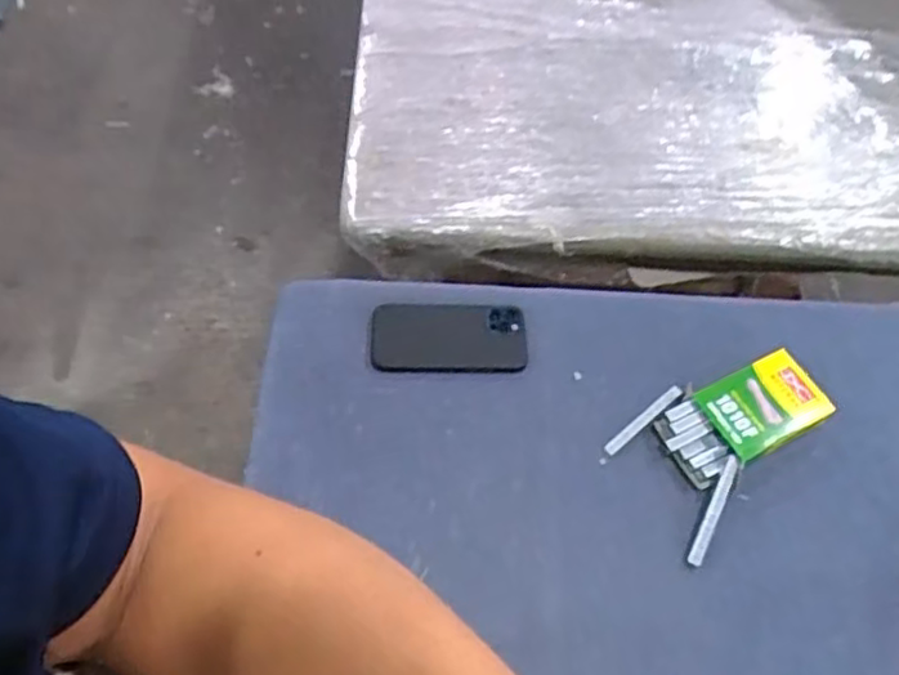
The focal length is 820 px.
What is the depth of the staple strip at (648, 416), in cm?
75.1
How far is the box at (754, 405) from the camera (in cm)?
74.8
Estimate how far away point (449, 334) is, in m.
0.790
